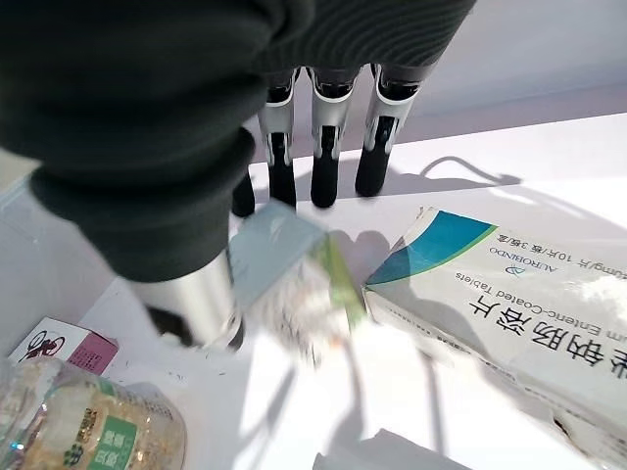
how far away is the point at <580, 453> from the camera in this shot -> Roughly 88 mm
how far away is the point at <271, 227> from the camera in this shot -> Roughly 115 mm
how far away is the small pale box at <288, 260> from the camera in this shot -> Roughly 103 mm
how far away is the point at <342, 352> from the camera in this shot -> Roughly 134 mm
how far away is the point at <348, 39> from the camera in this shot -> Roughly 60 mm
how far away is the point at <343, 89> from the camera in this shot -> Roughly 99 mm
